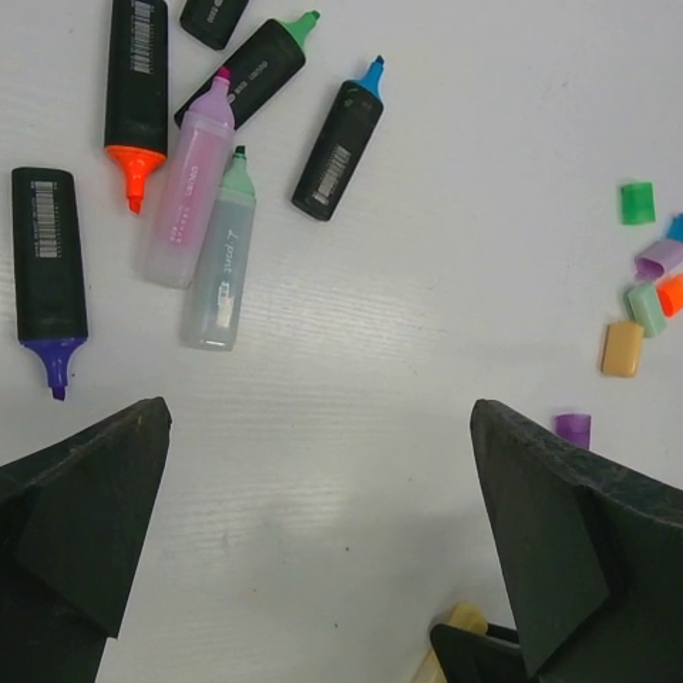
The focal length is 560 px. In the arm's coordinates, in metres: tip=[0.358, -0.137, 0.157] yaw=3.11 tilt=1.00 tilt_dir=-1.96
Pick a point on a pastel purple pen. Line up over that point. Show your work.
Pastel purple pen: at (197, 164)
Going straight down, the gripper lands at: (192, 386)
Offset right in the picture ≈ -0.004 m
Offset up in the picture ≈ 0.102 m
Picture right, in the arm's axes = (cos(yaw), sin(yaw)) = (cos(3.11), sin(3.11)) = (-1.000, 0.032)
Picture up, in the arm's axes = (-sin(yaw), cos(yaw)) = (-0.032, -1.000)
Move = offset right × picture right + offset up × picture up = -0.004 × (-1.000, 0.032) + 0.102 × (-0.032, -1.000) = (0.001, -0.102) m
Target = tip + move = (0.358, -0.137) + (0.001, -0.102) = (0.359, -0.239) m
Length of the move = √(0.001² + (-0.102)²) = 0.102 m
Lined up before the move (within 0.02 m)? 0.102 ≥ 0.02, so no
